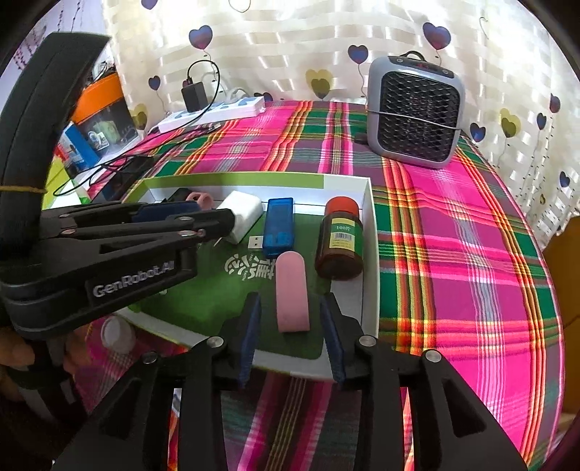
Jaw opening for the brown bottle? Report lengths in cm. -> 2.9 centimeters
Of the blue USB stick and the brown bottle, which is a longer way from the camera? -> the blue USB stick
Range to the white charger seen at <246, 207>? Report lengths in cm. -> 17.5 centimeters
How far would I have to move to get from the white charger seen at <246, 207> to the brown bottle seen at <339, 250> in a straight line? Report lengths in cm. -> 8.6 centimeters
